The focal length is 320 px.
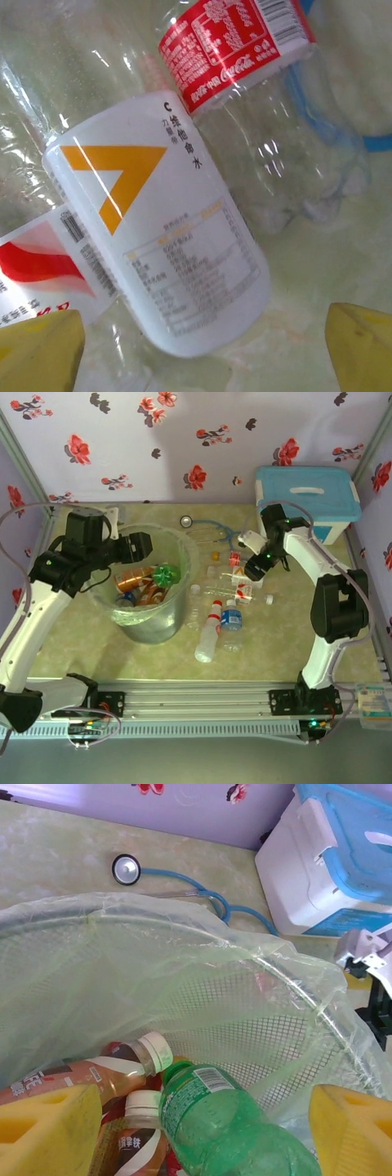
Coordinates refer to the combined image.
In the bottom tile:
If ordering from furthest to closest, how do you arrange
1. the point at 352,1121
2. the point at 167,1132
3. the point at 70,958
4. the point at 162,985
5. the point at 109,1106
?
1. the point at 109,1106
2. the point at 167,1132
3. the point at 162,985
4. the point at 70,958
5. the point at 352,1121

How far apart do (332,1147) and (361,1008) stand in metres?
0.333

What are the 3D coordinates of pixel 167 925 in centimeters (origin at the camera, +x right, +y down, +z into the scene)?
(-1.3, -2.5, 14.5)

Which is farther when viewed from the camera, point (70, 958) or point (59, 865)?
point (59, 865)

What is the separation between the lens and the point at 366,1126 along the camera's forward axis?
0.213 feet

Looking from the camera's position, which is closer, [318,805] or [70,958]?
[70,958]

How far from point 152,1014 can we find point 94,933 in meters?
0.102

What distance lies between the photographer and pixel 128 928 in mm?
139

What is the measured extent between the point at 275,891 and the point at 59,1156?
588 millimetres

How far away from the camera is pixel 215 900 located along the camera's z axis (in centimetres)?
56.7

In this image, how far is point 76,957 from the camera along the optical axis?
144 mm

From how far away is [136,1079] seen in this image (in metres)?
0.240

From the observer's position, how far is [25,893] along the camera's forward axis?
423 mm

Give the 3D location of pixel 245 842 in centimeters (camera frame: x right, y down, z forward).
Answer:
(10.3, -28.8, 66.8)

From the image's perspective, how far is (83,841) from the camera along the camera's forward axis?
49.4 centimetres

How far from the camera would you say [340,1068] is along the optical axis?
0.176 metres

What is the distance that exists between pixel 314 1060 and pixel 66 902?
0.153 m

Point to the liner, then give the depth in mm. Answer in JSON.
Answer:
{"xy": [209, 972], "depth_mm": 168}
